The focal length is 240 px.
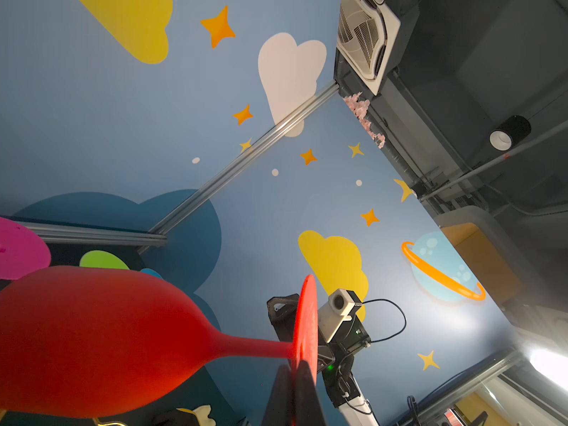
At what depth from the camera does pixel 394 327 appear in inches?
30.73

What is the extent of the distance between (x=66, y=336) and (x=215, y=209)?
0.84 m

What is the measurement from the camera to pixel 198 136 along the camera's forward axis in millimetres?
690

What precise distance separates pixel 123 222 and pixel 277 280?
1.763 feet

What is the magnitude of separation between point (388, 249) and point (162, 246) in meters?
0.84

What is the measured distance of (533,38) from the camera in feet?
6.55

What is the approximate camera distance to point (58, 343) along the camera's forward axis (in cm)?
10.1

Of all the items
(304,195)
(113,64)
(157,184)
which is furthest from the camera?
(304,195)

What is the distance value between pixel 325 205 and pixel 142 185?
0.58 meters

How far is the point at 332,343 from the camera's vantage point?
1.397ft

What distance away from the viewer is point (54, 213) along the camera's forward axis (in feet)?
1.96

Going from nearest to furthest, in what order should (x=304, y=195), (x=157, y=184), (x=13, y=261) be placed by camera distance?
(x=13, y=261), (x=157, y=184), (x=304, y=195)

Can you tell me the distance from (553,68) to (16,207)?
325.4 centimetres

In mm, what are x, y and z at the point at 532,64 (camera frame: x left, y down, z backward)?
(-2106, -1164, -2087)

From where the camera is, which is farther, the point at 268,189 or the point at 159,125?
the point at 268,189

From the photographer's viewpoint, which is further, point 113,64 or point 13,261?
point 113,64

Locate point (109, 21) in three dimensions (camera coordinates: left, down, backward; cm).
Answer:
(25.1, -25.7, -38.6)

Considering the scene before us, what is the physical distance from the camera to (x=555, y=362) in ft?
1.82

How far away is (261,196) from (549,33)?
8.612 feet

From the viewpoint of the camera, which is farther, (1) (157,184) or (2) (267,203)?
(2) (267,203)

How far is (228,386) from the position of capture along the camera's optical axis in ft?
2.72

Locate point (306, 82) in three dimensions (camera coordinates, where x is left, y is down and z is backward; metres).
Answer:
(-0.075, -0.377, -0.792)

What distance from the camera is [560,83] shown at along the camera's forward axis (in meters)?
1.98
